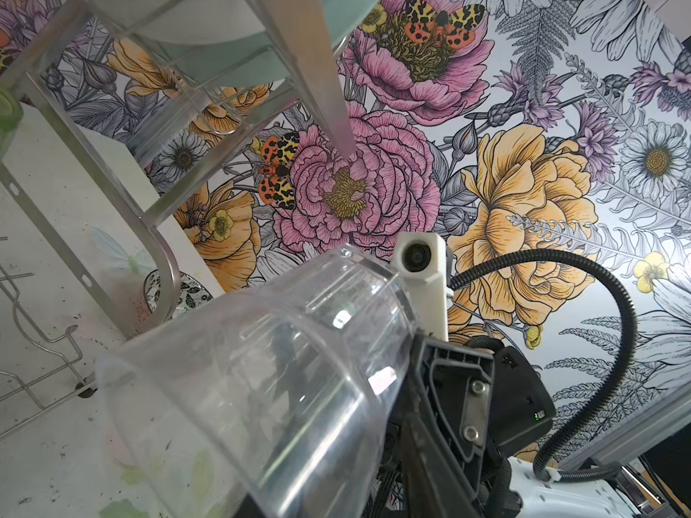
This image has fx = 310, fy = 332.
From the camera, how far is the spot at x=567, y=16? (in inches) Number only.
23
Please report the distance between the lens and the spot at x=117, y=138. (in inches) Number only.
27
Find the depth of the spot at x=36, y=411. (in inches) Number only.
11
